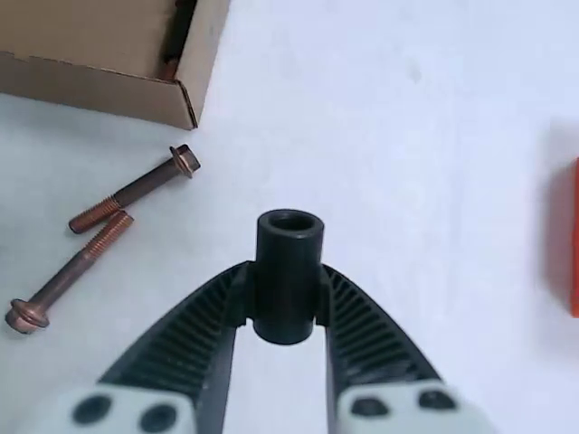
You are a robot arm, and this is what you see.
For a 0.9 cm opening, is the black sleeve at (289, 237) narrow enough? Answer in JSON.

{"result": false}

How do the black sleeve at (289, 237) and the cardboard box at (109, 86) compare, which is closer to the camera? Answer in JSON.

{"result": "black sleeve"}

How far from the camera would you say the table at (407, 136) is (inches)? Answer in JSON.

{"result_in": 10}

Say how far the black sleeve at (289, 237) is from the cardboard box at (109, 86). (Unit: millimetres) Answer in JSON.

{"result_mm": 144}

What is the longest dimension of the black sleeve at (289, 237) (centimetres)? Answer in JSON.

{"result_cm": 4}

